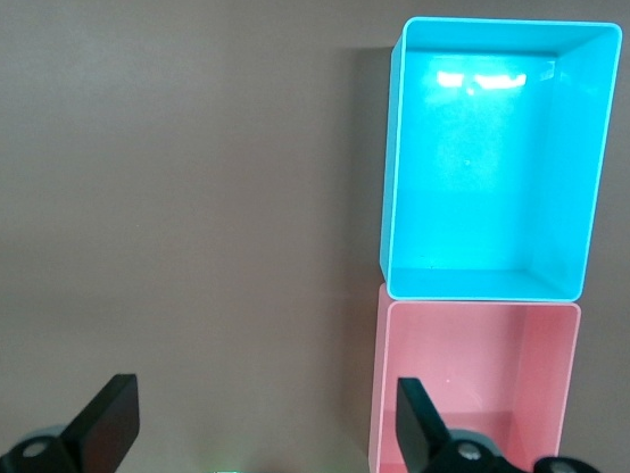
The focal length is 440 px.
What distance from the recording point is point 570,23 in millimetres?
469

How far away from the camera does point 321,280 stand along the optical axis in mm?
629

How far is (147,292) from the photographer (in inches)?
24.42

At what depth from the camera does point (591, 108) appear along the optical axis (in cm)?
51.6

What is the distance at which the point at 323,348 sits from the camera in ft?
2.14

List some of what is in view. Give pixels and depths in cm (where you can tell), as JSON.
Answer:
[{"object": "pink bin", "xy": [384, 408]}, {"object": "blue bin", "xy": [392, 157], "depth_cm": 52.6}]

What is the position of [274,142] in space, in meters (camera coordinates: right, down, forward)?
(-0.054, -0.125, 0.584)

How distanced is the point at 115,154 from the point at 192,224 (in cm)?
13.9

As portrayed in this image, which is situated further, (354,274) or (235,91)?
(354,274)

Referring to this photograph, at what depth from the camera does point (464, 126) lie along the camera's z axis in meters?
0.59

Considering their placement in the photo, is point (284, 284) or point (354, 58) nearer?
point (354, 58)

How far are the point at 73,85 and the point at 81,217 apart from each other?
17.5 centimetres

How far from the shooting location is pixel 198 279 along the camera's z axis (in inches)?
24.39

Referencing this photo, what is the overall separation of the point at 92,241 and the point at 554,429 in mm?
672

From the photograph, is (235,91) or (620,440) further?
(620,440)

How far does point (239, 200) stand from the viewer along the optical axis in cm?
59.9

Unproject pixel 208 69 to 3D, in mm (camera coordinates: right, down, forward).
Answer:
(-138, -216, 560)

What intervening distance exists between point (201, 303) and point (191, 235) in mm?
99
